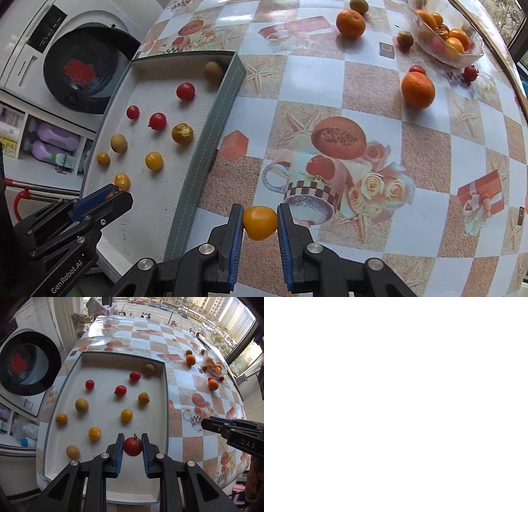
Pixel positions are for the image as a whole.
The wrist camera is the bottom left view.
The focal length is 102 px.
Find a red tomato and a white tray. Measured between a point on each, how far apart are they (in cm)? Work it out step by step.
Red tomato: pixel (132, 446), depth: about 10.6 cm
White tray: pixel (162, 403), depth: about 20.6 cm
Difference across the image: about 8.3 cm
Depth difference = 20.6 - 10.6 = 10.0 cm
Distance = sqrt(difference across the image^2 + depth difference^2) = sqrt(8.3^2 + 10.0^2) = 13.0 cm
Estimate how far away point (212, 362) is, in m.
0.245
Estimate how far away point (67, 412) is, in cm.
17.9
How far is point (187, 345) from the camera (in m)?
0.337
